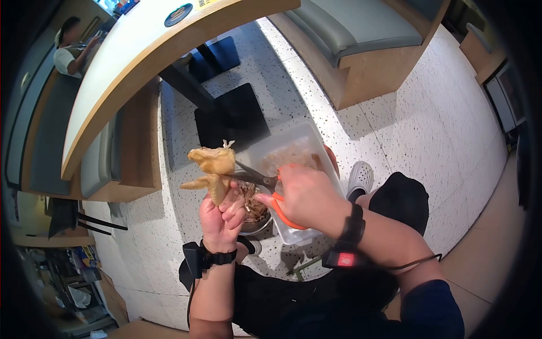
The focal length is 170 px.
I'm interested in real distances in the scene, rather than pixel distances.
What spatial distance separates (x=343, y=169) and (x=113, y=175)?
3.532 feet

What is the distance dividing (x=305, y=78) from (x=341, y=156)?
0.475 metres

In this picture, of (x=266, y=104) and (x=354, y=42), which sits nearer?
(x=354, y=42)

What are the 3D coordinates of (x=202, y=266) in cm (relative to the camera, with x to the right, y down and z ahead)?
(-11.6, 18.3, 26.4)

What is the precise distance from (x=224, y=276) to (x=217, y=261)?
39 millimetres

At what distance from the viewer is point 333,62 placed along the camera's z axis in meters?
0.438

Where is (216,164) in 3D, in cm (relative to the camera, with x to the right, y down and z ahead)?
(-7.6, -0.3, 26.2)

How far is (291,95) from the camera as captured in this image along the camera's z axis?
86.5 centimetres

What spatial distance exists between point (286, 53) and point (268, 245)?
1.107 meters

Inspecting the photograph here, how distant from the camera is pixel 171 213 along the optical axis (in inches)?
35.98

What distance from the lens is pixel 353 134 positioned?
2.513ft

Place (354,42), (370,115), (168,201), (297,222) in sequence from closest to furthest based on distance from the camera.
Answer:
1. (297,222)
2. (354,42)
3. (370,115)
4. (168,201)

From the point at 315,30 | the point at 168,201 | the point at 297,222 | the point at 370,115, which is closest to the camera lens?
the point at 297,222

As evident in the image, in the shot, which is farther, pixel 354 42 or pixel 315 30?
pixel 315 30

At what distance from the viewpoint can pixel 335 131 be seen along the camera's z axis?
792mm

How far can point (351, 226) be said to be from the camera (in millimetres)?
227

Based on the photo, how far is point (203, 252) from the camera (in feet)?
0.890

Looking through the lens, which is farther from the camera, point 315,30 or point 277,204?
point 315,30

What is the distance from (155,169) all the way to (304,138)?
924mm

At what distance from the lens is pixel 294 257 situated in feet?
2.431

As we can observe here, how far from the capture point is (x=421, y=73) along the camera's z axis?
65.4 cm

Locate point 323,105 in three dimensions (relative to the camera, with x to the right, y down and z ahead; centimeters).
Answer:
(29.4, -31.6, 82.6)

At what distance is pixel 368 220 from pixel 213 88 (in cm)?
108.0
